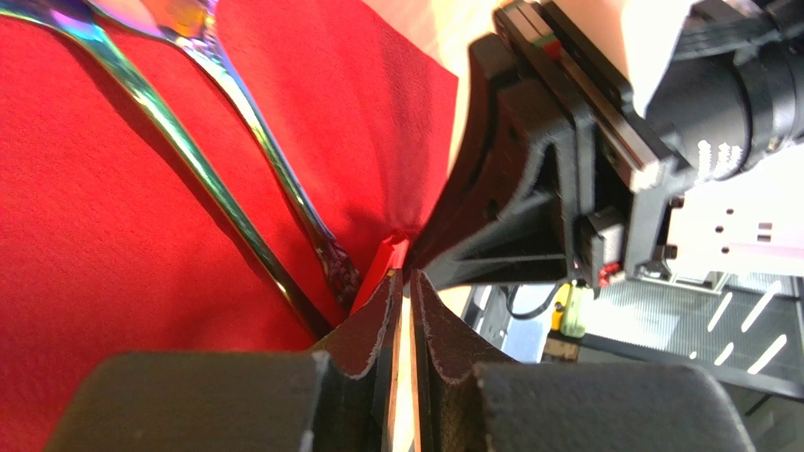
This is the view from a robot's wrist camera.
how much do we shift the wrist sideways to center the fingers on the red napkin @ (132, 277)
Answer in mm. 60mm left
Estimate depth: the shiny spoon @ (177, 21). Answer in mm. 90mm
Where does the shiny spoon @ (177, 21) sit laterally compared with the fingertips (mm)? 51mm left
